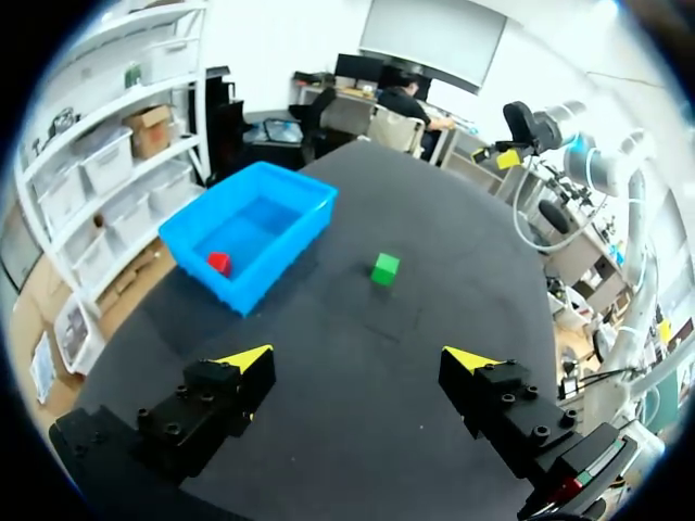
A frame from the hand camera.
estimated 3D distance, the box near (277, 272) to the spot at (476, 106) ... 3.1 m.
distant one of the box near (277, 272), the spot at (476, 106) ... The spot at (476, 106).
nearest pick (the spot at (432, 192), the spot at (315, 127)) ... The spot at (432, 192).
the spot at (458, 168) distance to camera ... 2.4 m.
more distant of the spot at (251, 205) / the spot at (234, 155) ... The spot at (234, 155).
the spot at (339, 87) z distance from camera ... 2.3 m.
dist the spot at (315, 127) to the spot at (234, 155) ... 0.8 m.
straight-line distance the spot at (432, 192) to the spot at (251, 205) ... 0.5 m.
